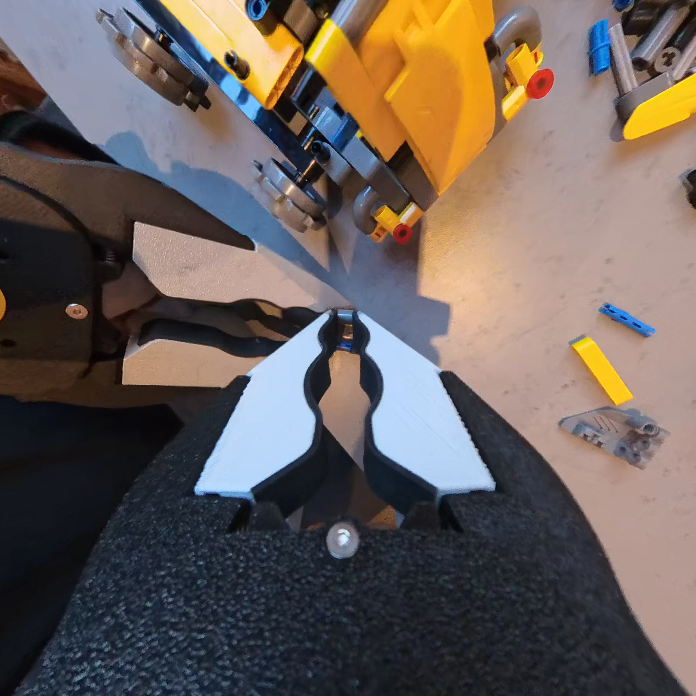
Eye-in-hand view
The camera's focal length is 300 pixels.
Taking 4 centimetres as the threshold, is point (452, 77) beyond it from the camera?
Yes.

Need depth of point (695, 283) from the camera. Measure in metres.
Around 0.135 metres.

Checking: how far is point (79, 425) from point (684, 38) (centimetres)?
Around 37.2 centimetres.

